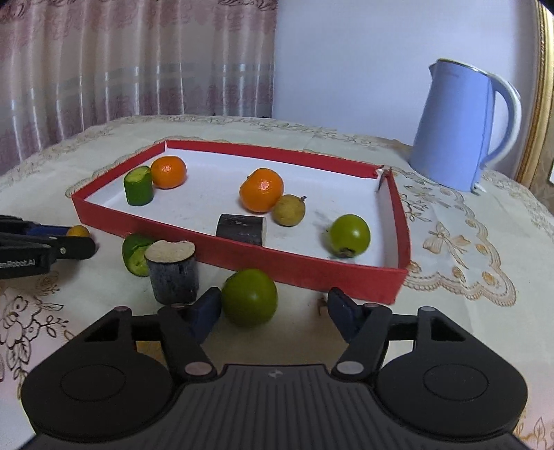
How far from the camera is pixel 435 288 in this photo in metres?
0.184

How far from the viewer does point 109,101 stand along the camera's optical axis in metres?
0.776

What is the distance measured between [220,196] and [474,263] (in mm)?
288

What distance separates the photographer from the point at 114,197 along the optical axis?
0.271 metres

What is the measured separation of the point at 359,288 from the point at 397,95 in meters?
1.044

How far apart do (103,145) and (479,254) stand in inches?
26.87

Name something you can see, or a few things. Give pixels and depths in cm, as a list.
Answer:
- green fruit [249, 297]: 14.2 cm

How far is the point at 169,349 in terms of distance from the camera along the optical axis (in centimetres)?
6.3

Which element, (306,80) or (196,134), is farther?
(306,80)

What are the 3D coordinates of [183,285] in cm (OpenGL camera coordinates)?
(-5.9, -3.6, -15.8)

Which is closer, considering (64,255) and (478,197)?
(64,255)

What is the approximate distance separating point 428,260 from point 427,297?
2.00 inches

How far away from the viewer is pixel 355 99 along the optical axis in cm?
101.7

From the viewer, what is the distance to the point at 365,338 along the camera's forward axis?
0.070 meters

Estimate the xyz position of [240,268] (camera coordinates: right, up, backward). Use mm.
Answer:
(-25, -27, -185)

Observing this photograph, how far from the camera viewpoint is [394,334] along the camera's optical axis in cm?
8.0

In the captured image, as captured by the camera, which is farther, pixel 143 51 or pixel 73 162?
pixel 143 51

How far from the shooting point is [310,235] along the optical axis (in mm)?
235
